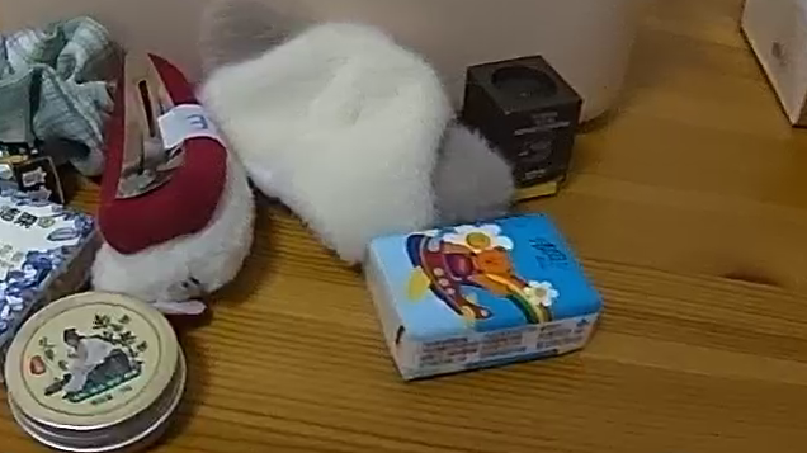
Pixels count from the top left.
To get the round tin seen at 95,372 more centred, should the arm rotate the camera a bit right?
No
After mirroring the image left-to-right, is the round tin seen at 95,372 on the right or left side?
Right
